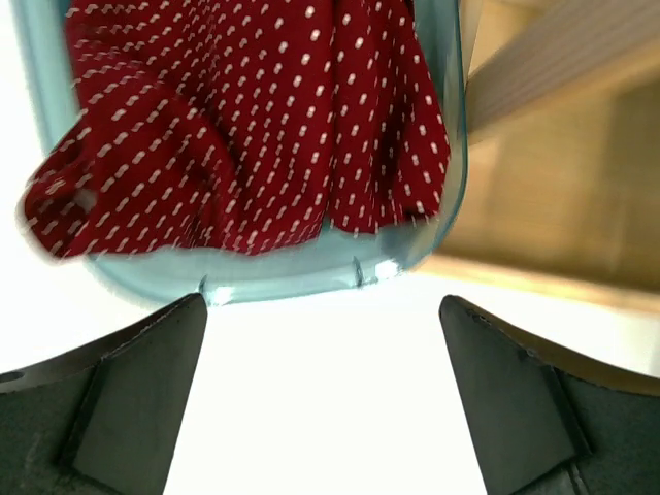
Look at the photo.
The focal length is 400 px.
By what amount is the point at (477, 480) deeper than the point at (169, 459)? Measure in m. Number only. 0.244
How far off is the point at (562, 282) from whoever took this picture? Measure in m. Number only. 0.302
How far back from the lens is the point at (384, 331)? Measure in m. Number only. 0.342
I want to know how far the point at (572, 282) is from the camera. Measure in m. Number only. 0.304
